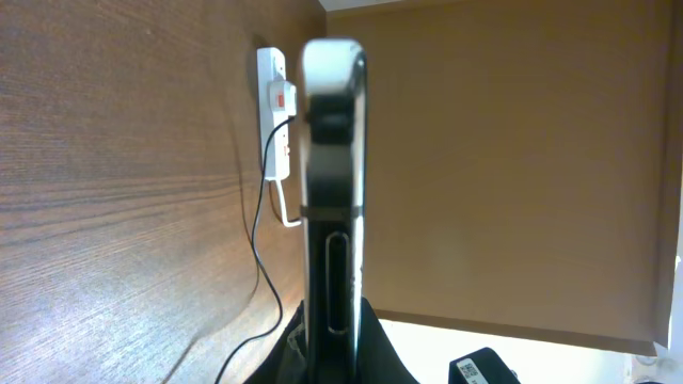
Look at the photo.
Given the spot at pixel (160,179) and the spot at pixel (530,340), return the one closer to the camera.
[A] the spot at pixel (530,340) [B] the spot at pixel (160,179)
B
Along the viewing direction, how far away is the spot at pixel (264,293)?
[A] 21.8 inches [B] 5.4 inches [C] 10.8 inches
A
Is the gap between the camera and the spot at pixel (482,147) smaller than 65 inches?
[A] No [B] Yes
B
Please tell me the depth of the spot at pixel (70,114) as seen from the camera.
[A] 7.1 inches [B] 10.0 inches [C] 14.1 inches
B
